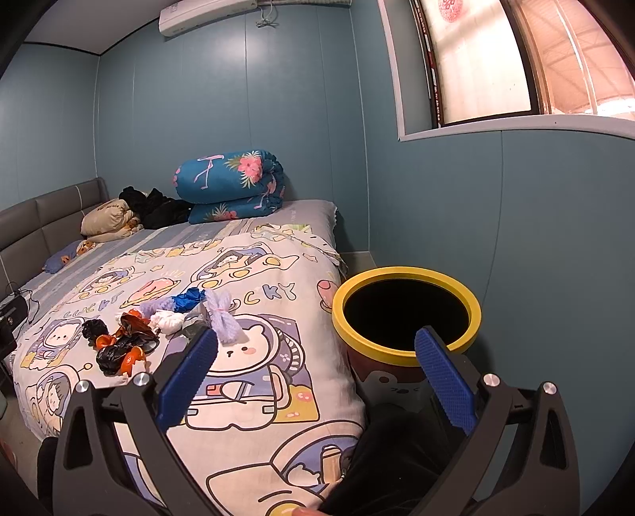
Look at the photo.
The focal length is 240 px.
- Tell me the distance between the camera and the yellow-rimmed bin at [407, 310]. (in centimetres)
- Close to 51.8 centimetres.
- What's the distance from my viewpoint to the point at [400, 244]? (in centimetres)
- Maybe 113.3 centimetres.
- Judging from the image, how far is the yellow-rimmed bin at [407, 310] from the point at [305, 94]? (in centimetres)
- About 171.5 centimetres apart.
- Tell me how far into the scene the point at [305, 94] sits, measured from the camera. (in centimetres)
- Its depth is about 153.9 centimetres.
